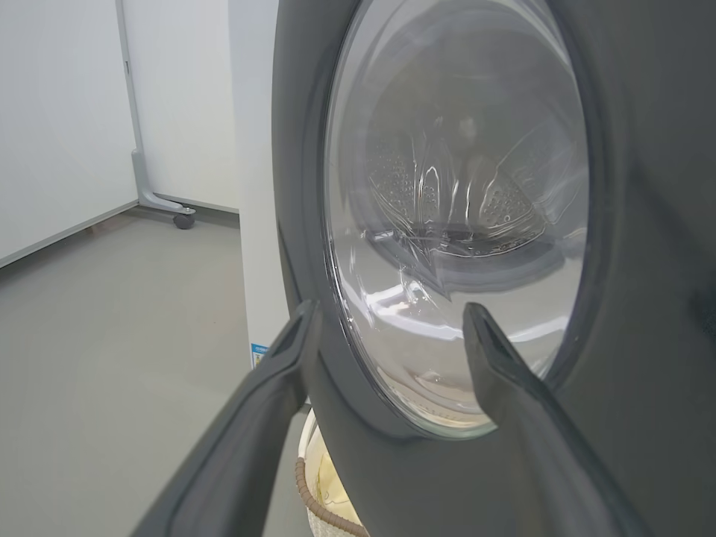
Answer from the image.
### From the camera, how far is point [214, 261] in centimetres?
Around 114.4 cm

### nearer the camera? point [324, 488] or point [120, 166]
Point [324, 488]

### How far from point [22, 89] is point [22, 270] in centimetres?
Around 45.2 cm

### Could you check which is nearer to the camera, point [22, 270] or point [22, 89]?
Point [22, 89]

